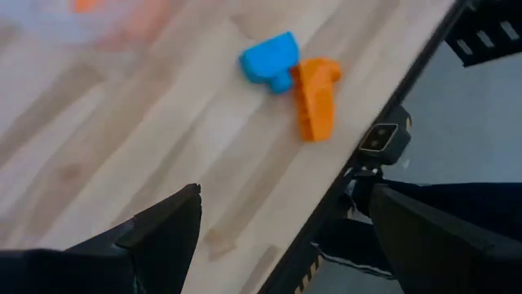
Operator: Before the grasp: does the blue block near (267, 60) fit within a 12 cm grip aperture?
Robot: Yes
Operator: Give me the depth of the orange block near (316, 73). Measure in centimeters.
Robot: Close to 30.5 cm.
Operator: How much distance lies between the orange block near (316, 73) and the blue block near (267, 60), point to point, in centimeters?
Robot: approx 6.0 cm
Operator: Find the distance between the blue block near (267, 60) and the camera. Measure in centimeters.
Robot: Approximately 28.9 cm.
